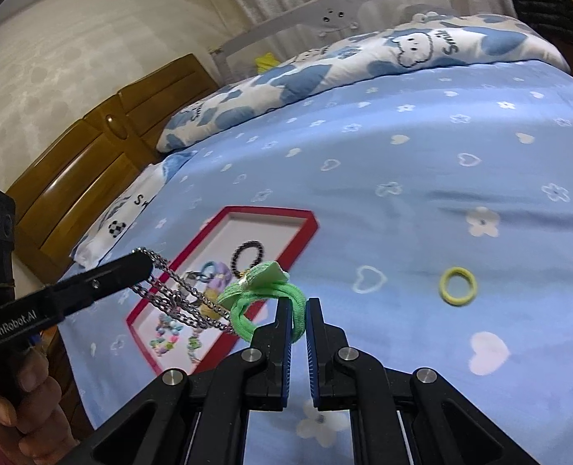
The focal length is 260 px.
The wooden headboard near (x=94, y=161) has a depth from the camera of 1.049 m.
As the crow flies, the bow near (x=265, y=294) to the wooden headboard near (x=94, y=161) is 1.435 m.
Relative to the camera, the spot at pixel (x=470, y=187) sits at a depth of 0.267 m.
From the spot at pixel (x=470, y=187) to the spot at pixel (x=288, y=293) it is 0.292 m.
